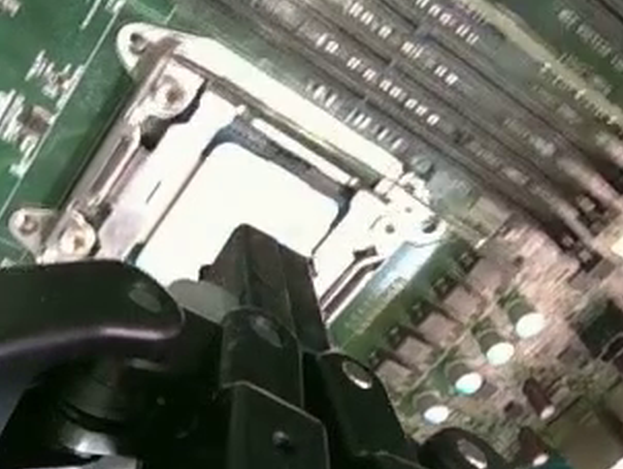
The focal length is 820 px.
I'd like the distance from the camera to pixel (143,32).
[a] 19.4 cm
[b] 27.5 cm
[a] 19.4 cm

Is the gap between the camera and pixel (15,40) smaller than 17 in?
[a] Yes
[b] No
[a] Yes

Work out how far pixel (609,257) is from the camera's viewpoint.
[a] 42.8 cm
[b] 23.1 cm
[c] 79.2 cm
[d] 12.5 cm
[b] 23.1 cm

